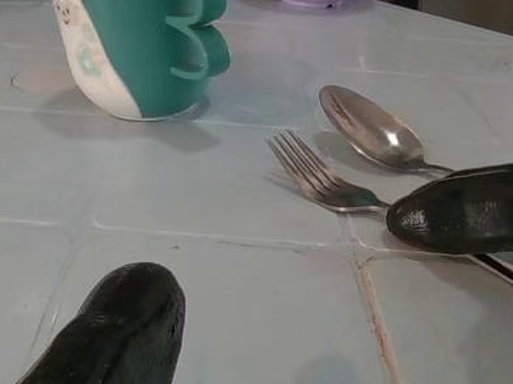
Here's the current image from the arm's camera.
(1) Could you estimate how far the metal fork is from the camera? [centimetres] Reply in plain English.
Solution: About 24.1 cm.
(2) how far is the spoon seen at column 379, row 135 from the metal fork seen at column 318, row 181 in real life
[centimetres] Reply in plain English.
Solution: The distance is about 4.3 cm.
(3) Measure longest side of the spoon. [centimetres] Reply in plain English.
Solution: 7.1 cm, roughly.
